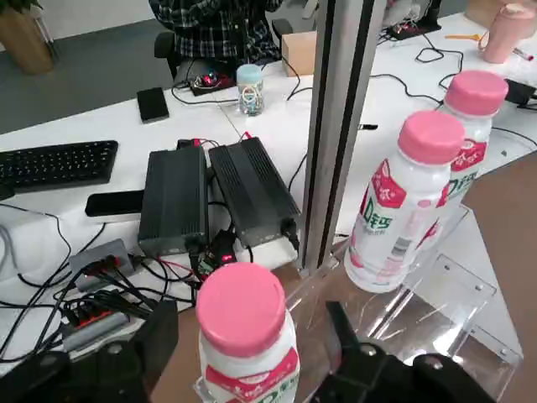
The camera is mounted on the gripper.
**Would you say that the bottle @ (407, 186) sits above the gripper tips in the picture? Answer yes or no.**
Yes.

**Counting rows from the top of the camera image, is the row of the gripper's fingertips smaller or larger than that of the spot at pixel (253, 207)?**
The row number is larger for the gripper's fingertips.

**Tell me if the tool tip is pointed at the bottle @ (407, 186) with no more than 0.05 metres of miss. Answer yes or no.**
No.

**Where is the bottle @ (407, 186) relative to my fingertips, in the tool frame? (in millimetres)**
You'd move 107 millimetres right, 54 millimetres up and 89 millimetres forward.

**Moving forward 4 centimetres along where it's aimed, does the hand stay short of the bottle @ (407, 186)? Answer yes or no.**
Yes.

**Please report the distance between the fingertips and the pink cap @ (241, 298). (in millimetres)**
The gap is 18 millimetres.

